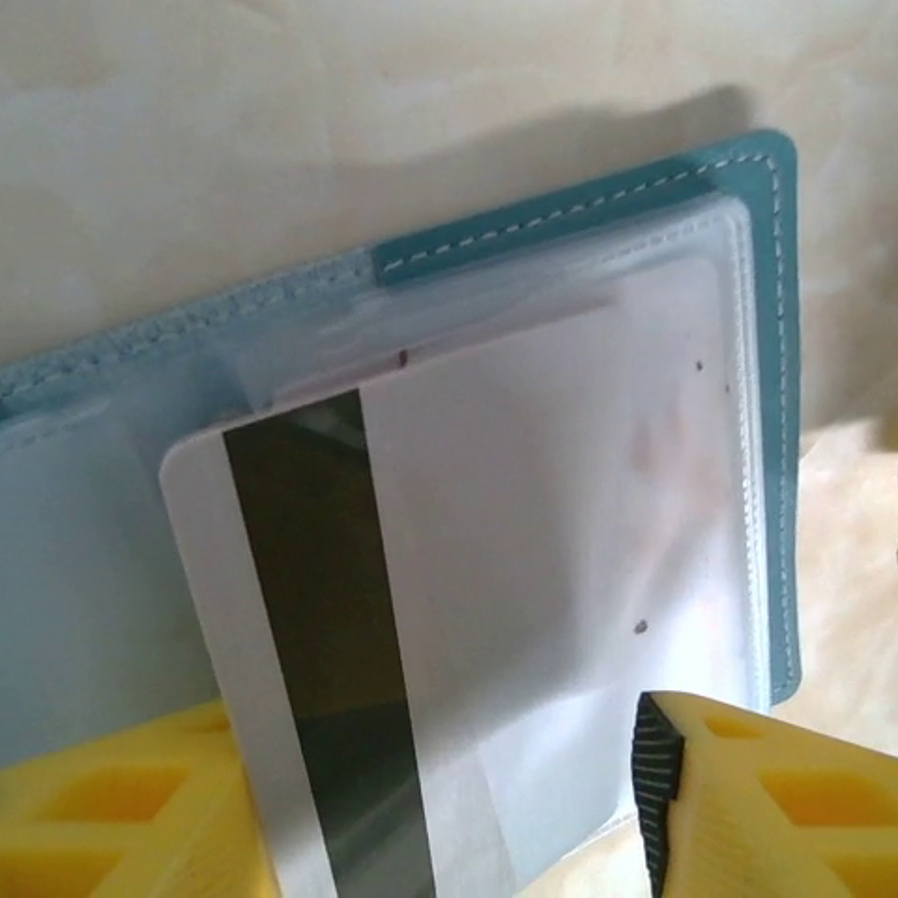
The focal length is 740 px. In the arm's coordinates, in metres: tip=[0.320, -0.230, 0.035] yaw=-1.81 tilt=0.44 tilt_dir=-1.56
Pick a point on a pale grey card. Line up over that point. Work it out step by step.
Pale grey card: pixel (500, 564)
Where the gripper would land: (474, 724)
Error right in the image ≈ 0.004 m
Error up in the image ≈ 0.022 m
Image right, in the arm's axes = (cos(yaw), sin(yaw)) = (cos(-1.81), sin(-1.81)) = (-0.237, -0.972)
Image up, in the arm's axes = (-sin(yaw), cos(yaw)) = (0.972, -0.237)
Move = error right * image right + error up * image up = 0.004 * (-0.237, -0.972) + 0.022 * (0.972, -0.237) = (0.020, -0.009) m
New position = tip + move = (0.320, -0.230) + (0.020, -0.009) = (0.340, -0.239) m
Distance to move = sqrt(0.020^2 + (-0.009)^2) = 0.022 m
Lined up before the move (within 0.02 m)? 0.022 >= 0.02, so no
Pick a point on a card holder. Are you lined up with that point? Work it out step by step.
Card holder: pixel (779, 375)
Where the gripper would land: (474, 724)
Error right in the image ≈ 0.064 m
Error up in the image ≈ 0.035 m
Image right, in the arm's axes = (cos(yaw), sin(yaw)) = (cos(-1.81), sin(-1.81)) = (-0.237, -0.972)
Image up, in the arm's axes = (-sin(yaw), cos(yaw)) = (0.972, -0.237)
Move = error right * image right + error up * image up = 0.064 * (-0.237, -0.972) + 0.035 * (0.972, -0.237) = (0.019, -0.071) m
New position = tip + move = (0.320, -0.230) + (0.019, -0.071) = (0.339, -0.301) m
Distance to move = sqrt(0.019^2 + (-0.071)^2) = 0.073 m
Lined up (within 0.02 m)? 0.073 >= 0.02, so no
